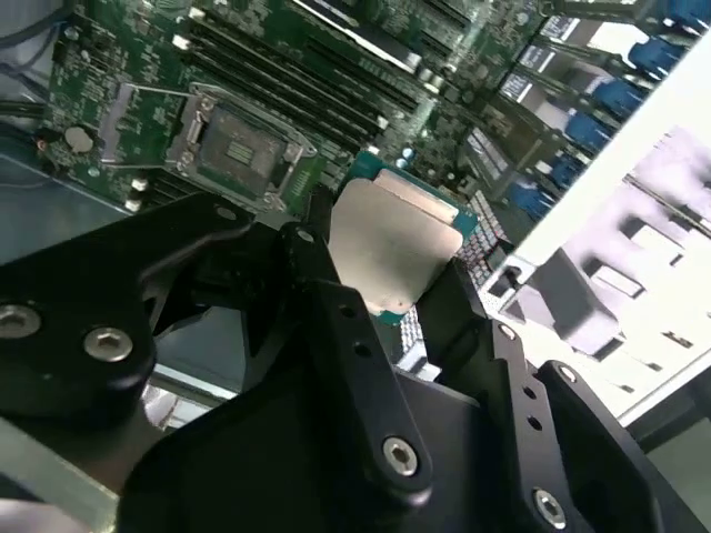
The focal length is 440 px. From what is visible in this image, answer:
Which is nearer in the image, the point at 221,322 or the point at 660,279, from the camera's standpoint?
the point at 221,322

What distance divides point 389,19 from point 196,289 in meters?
0.264

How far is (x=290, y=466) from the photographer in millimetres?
62

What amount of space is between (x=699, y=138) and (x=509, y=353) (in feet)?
1.160

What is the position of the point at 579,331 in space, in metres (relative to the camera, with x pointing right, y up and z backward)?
(0.139, -0.042, -0.269)

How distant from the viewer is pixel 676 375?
487 mm

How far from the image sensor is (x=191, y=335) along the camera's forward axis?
0.301 metres

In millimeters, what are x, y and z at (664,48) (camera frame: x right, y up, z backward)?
(135, 94, -188)

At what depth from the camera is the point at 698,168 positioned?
0.355 m

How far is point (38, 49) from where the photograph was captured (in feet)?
1.054

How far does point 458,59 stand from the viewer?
1.001 ft

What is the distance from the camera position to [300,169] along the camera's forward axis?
13.83 inches

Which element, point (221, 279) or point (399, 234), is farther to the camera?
point (399, 234)

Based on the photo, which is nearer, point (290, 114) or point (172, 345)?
point (172, 345)

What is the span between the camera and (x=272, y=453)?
6.2 centimetres

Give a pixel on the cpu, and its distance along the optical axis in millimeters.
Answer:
(394, 250), 143 millimeters

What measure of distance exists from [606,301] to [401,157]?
0.257 m

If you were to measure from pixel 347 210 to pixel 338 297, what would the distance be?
53 millimetres
